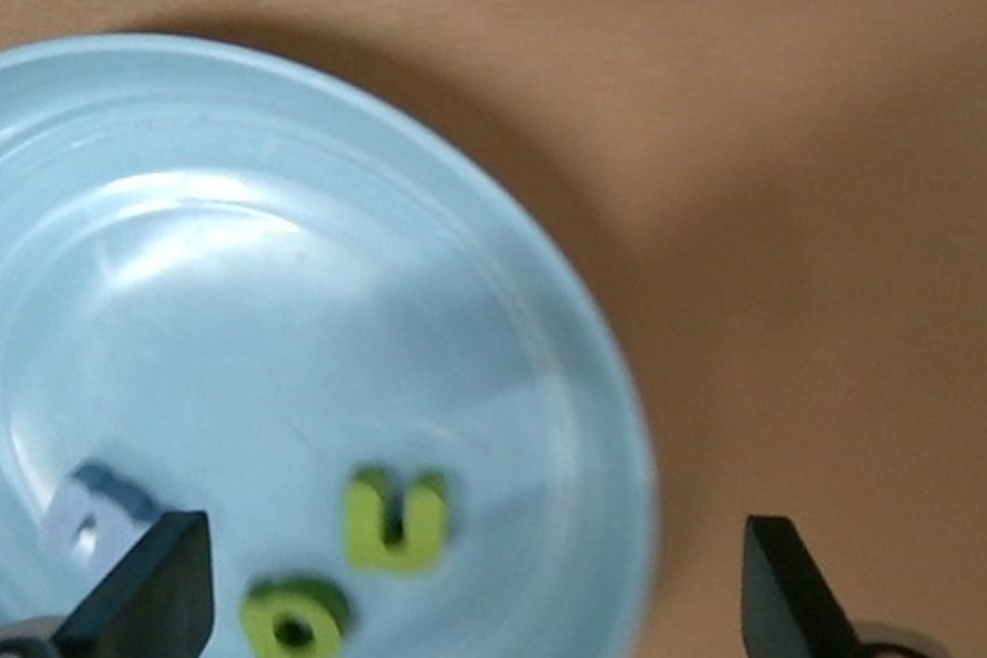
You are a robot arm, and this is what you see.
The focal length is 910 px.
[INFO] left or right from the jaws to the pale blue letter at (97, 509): left
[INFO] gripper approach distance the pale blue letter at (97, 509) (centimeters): 5.1
